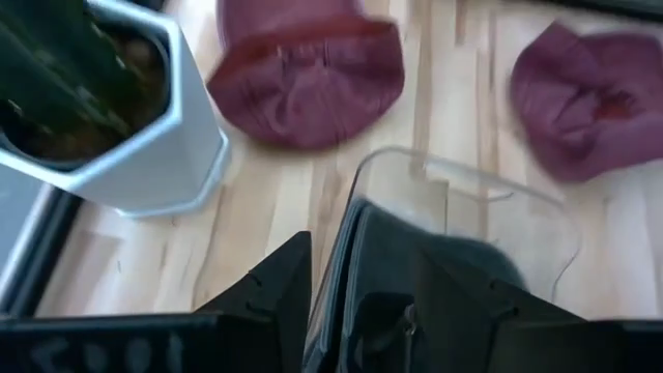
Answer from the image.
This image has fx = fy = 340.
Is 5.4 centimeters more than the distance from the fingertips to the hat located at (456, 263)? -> Yes
